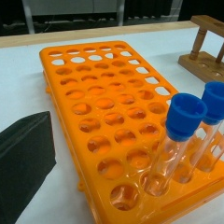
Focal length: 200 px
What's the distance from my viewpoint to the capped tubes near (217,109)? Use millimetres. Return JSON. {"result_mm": 96}
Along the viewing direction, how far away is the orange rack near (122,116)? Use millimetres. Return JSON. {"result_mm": 185}
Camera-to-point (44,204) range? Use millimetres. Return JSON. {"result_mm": 172}
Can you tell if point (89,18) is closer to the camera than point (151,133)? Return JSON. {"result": false}
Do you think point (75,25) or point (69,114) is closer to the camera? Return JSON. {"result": "point (69,114)"}
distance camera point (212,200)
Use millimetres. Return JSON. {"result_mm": 177}
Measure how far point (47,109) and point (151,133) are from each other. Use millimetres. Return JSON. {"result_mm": 140}
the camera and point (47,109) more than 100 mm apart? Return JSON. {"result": true}
